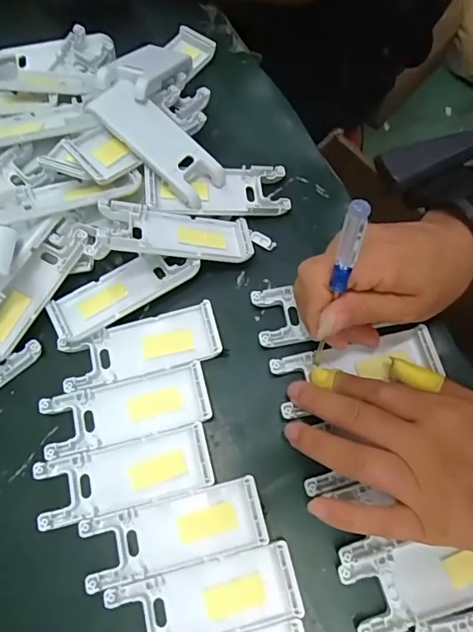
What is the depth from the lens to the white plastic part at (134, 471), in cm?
29.5
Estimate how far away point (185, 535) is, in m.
0.276
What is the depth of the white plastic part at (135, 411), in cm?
30.8
